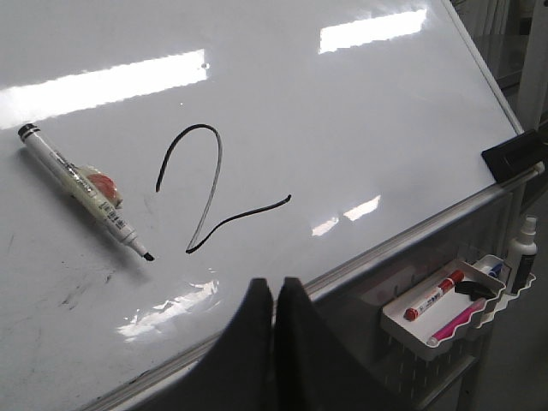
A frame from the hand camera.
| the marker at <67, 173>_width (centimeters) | 1.6 |
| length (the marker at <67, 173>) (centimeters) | 13.6 |
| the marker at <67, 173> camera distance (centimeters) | 31.7 |
